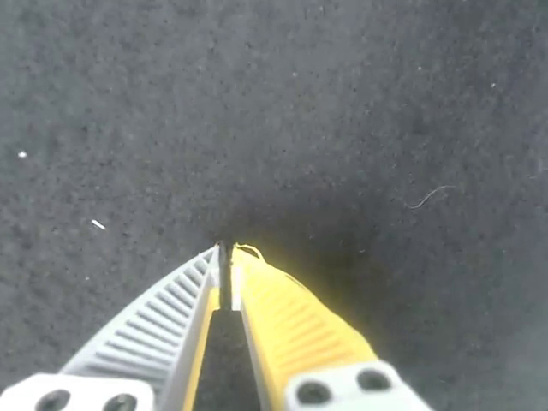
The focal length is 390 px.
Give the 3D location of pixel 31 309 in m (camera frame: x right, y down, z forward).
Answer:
(-0.081, 0.038, 0.135)

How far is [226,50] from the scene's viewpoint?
13.1 cm

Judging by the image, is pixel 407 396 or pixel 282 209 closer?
pixel 407 396

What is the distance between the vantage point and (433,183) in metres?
0.156

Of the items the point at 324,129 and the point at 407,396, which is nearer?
the point at 407,396

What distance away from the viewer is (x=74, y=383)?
71 millimetres

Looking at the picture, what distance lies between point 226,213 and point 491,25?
120mm

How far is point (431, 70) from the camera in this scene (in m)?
0.144

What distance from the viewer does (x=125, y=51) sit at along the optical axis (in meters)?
0.125

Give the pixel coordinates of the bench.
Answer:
[360,103]

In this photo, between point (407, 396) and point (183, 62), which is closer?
point (407, 396)

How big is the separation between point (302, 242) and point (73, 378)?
97 millimetres

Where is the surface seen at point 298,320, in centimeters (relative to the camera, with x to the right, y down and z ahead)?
(0.8, 2.9, 9.4)

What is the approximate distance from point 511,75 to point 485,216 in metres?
0.056

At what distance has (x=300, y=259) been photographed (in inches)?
6.11

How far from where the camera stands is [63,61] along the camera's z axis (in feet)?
0.400

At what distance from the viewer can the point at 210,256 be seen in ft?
0.401

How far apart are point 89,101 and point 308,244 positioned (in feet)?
0.306
